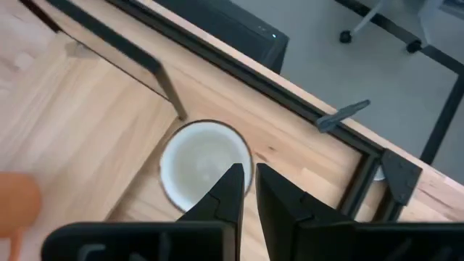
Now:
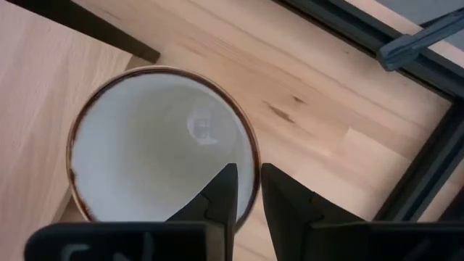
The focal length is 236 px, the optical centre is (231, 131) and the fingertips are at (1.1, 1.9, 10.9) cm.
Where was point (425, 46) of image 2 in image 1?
[339, 119]
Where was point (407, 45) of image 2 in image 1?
[329, 119]
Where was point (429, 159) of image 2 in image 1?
[351, 188]
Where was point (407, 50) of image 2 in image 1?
[330, 121]
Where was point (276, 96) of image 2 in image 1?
[259, 146]
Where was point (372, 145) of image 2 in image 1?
[318, 179]
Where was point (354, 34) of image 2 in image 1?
[302, 112]
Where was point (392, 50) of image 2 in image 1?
[322, 121]
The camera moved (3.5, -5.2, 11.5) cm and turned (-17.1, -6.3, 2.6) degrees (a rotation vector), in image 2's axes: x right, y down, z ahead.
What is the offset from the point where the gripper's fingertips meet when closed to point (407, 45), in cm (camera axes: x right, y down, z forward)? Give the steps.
Match in image 1: (329, 119)
Lens distortion: small
Without the rotation = (329, 119) rotated by (17.1, 6.3, -2.6) degrees = (367, 36)
Disparity in x = 367 - 407 = -40 px
Pixels from centre = 367 - 231 = 136 px
Depth = (focal length * move right - pixels from centre * move ahead) / disparity = (236 * 3.5 - 136 * 11.5) / (-40) = (826 - 1564) / (-40) = -738 / (-40) = 18.4 cm
Right of the camera ≈ 13.9 cm
Down from the camera ≈ -6.9 cm
Offset = (right, down, depth) - fingertips = (13.9, -6.9, 18.4) - (1.1, 1.9, 10.9) = (12.8, -8.8, 7.5) cm
Between the fingers? no
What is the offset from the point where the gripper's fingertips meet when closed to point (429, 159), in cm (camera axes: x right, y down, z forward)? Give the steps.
Match in image 1: (351, 188)
Lens distortion: small
Without the rotation = (351, 188) rotated by (17.1, 6.3, -2.6) degrees = (383, 111)
Disparity in y = 111 - 159 = -48 px
Pixels from centre = 111 - 131 = -20 px
Depth = (focal length * move down - pixels from centre * move ahead) / disparity = (236 * (-5.2) - (-20) * 11.5) / (-48) = (-1227.2 - (-230)) / (-48) = -997.2 / (-48) = 20.8 cm
Right of the camera ≈ 17.8 cm
Down from the camera ≈ 2.5 cm
Offset = (right, down, depth) - fingertips = (17.8, 2.5, 20.8) - (1.1, 1.9, 10.9) = (16.7, 0.6, 9.9) cm
Between the fingers? no
